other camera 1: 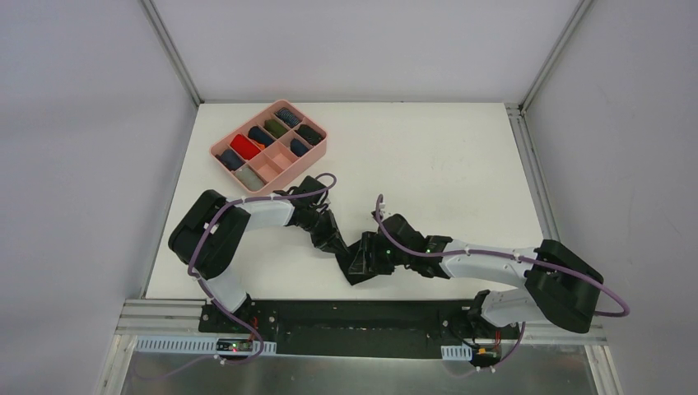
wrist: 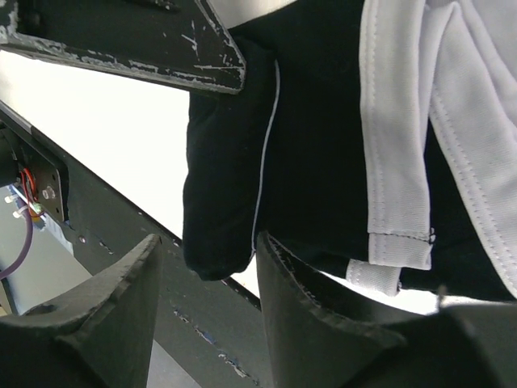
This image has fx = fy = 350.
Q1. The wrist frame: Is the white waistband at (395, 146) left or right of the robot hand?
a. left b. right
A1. b. right

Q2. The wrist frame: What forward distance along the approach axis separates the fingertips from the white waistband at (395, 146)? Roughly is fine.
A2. 11 mm

